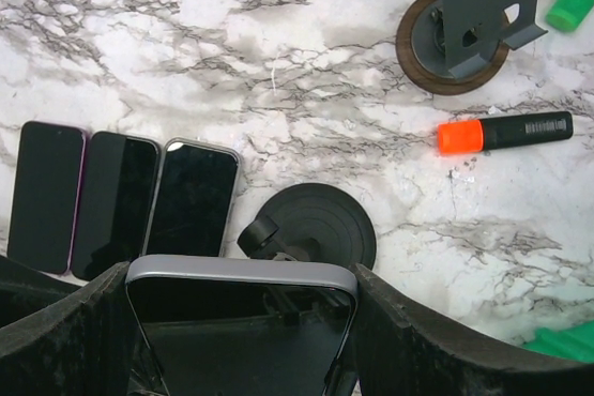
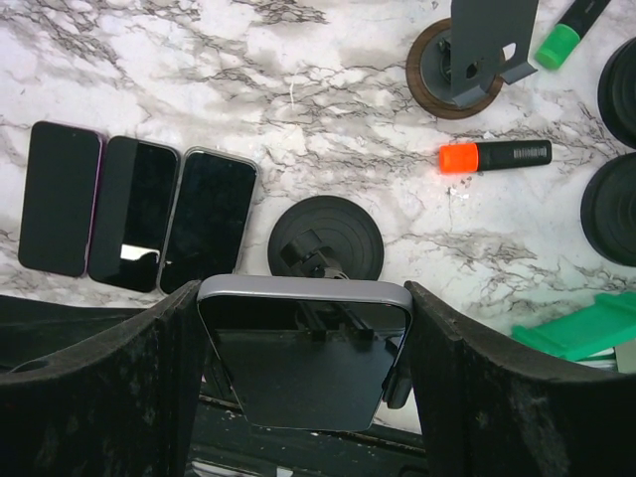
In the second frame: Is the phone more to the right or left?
left
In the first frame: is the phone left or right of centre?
left
